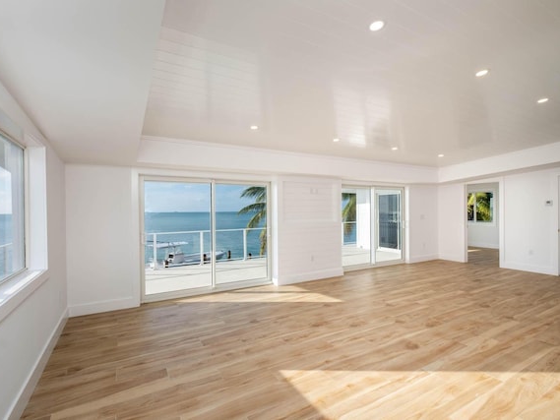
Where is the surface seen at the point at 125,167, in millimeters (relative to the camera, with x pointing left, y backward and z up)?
(2284, -3942, 624)

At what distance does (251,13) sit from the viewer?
1.54 meters

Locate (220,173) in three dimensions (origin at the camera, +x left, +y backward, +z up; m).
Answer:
(1.04, -4.71, 0.63)

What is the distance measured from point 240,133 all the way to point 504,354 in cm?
376

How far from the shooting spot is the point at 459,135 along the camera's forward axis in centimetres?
420

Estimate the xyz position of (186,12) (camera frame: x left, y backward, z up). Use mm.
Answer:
(521, -1494, 1095)

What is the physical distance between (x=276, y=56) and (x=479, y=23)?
51.3 inches

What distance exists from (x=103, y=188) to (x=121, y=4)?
11.3 feet

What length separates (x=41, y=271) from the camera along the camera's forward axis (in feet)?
8.16

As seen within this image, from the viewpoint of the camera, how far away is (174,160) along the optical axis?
12.8ft

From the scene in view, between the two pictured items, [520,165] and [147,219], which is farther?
[520,165]

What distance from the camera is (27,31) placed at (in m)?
1.10

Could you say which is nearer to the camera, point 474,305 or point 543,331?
point 543,331

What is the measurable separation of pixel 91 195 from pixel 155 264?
1942mm

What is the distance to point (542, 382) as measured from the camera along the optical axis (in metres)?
2.23

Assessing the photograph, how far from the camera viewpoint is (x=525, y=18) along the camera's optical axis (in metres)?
1.74

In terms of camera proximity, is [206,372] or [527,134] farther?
[527,134]

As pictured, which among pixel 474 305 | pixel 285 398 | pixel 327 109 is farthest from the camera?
pixel 474 305

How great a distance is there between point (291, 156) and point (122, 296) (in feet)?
11.6

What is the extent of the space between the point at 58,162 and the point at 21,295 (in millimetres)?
1952

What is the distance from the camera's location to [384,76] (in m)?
2.37

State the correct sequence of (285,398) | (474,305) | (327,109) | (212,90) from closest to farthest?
(285,398), (212,90), (327,109), (474,305)

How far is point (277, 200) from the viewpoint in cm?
520
